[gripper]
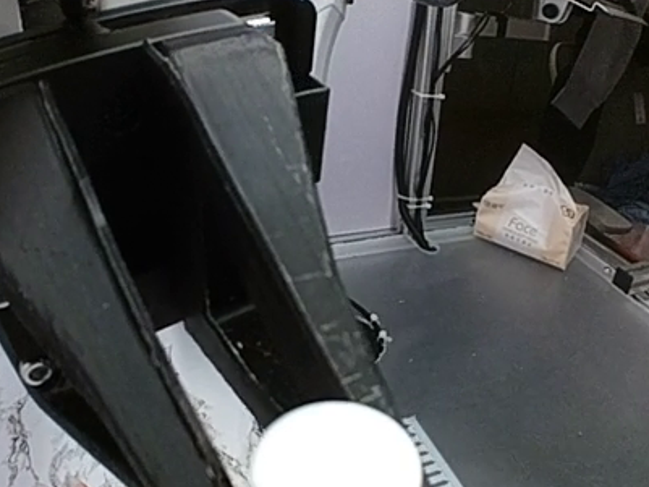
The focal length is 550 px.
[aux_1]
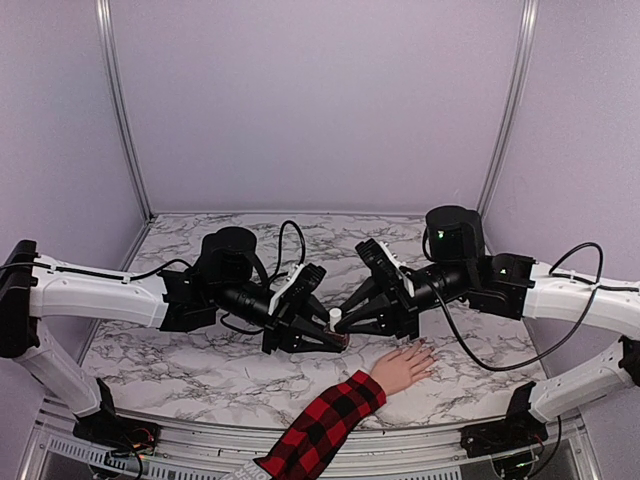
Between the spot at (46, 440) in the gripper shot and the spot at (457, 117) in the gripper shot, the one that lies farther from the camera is the spot at (457, 117) in the gripper shot.
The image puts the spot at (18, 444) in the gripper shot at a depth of 0.392 metres.
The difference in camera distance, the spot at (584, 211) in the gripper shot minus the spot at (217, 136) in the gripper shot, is 0.611 metres.
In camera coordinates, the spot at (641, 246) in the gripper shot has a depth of 1.094 metres.
